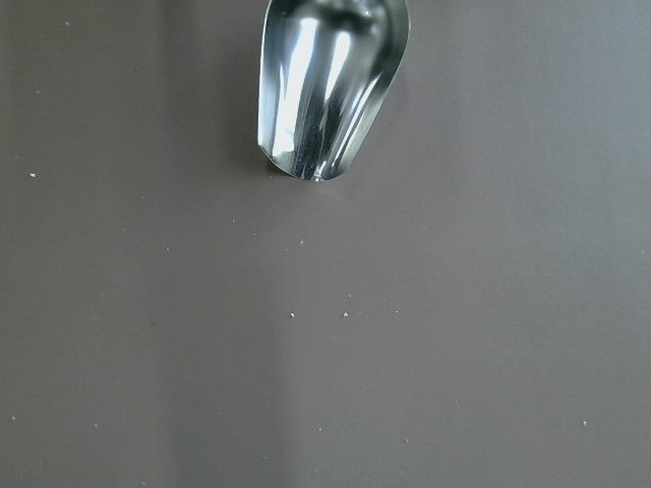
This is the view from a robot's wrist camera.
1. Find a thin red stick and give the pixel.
Not visible.
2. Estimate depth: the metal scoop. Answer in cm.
32.8
